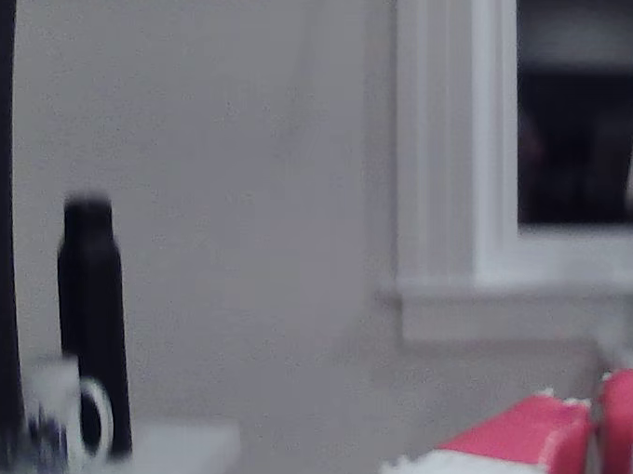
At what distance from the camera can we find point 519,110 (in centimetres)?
175.3

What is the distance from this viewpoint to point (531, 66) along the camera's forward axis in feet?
5.75

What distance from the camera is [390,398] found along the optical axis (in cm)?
173.9

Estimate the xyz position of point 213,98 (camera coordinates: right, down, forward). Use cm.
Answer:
(-16.1, -21.1, 176.1)

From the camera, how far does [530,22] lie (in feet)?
5.75

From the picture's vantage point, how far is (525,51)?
69.04 inches

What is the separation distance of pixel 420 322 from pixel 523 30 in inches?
18.97

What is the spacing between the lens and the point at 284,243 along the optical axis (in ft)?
5.75

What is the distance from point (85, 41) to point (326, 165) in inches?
17.47

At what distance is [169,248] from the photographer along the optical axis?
1776 millimetres

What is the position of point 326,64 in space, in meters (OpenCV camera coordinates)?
(0.013, -0.262, 1.738)

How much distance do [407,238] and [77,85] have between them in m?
0.58

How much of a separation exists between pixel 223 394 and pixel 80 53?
1.921 ft

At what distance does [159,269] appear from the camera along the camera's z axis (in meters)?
1.78

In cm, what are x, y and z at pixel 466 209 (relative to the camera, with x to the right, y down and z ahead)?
(22.4, -4.1, 171.4)

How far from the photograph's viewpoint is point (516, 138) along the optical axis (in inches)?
68.29

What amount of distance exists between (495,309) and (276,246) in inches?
13.54

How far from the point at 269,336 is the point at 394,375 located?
200 millimetres
